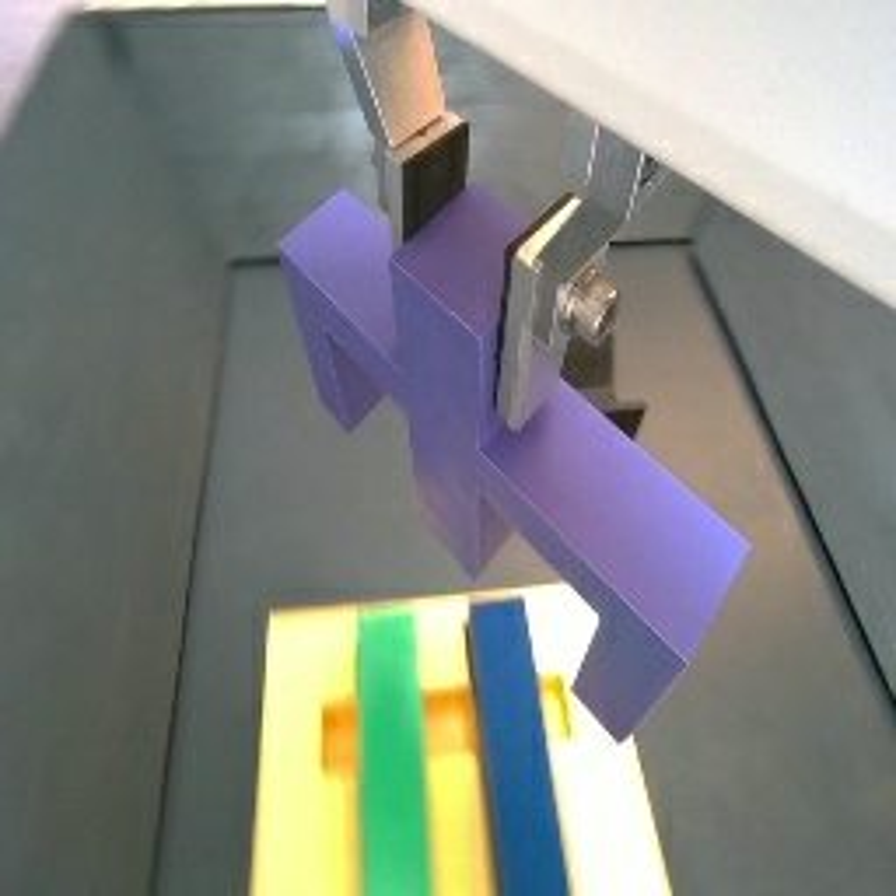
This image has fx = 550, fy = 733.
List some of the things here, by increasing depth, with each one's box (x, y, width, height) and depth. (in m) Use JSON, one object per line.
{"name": "green bar", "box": [357, 612, 73, 284], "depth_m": 0.310}
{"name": "blue bar", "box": [469, 598, 101, 298], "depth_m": 0.316}
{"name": "yellow board", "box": [252, 584, 416, 312], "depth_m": 0.322}

